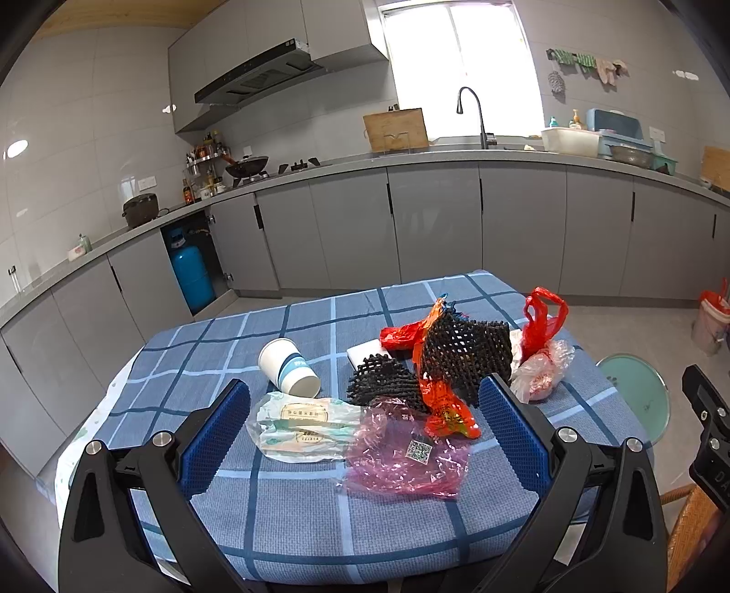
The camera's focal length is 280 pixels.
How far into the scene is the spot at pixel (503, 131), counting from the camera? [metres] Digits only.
1.37
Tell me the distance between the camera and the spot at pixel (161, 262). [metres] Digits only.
1.37
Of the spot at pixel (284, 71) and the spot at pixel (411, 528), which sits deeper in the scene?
spot at pixel (284, 71)
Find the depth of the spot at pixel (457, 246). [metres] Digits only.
1.29
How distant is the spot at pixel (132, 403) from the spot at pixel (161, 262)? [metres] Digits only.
1.31
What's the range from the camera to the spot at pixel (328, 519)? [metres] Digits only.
0.22
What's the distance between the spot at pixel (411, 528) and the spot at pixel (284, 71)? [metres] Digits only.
2.21
